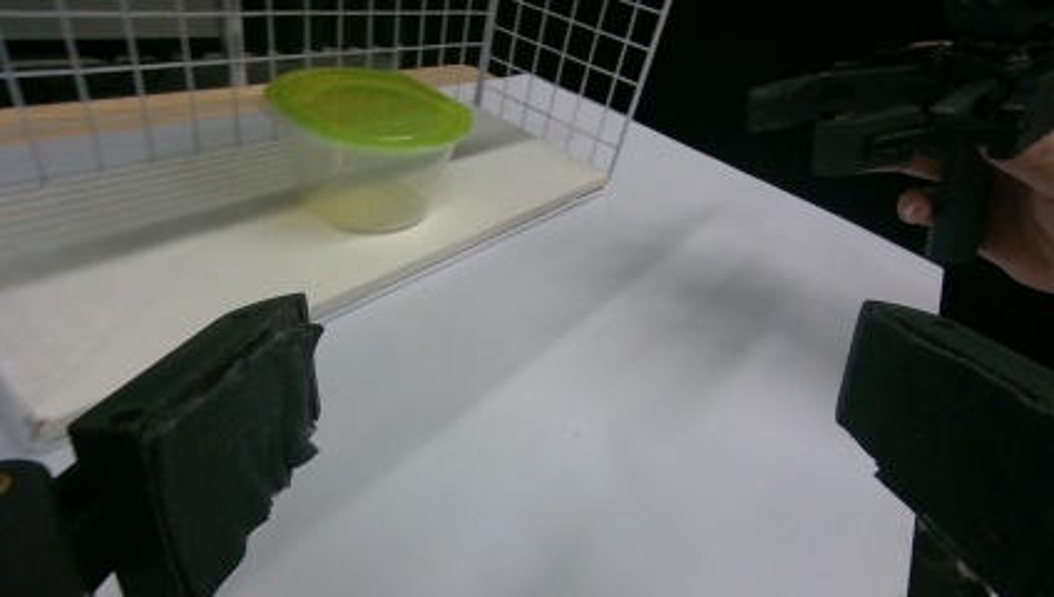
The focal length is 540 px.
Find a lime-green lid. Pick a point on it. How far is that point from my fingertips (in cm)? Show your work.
Where the fingertips would meet: at (576, 329), depth ≈ 11.2 cm
Lime-green lid: at (366, 108), depth ≈ 29.1 cm
Forward = object depth − fingertip depth = 29.1 − 11.2 = 17.9 cm
Right of the fingertips ≈ -9.6 cm
Down from the fingertips ≈ -10.9 cm
Distance = √(forward² + right² + down²) = √(17.9² + (-9.6)² + (-10.9)²) = 23.1 cm
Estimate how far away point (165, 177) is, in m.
0.30
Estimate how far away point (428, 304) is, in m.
0.29
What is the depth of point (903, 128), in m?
0.23
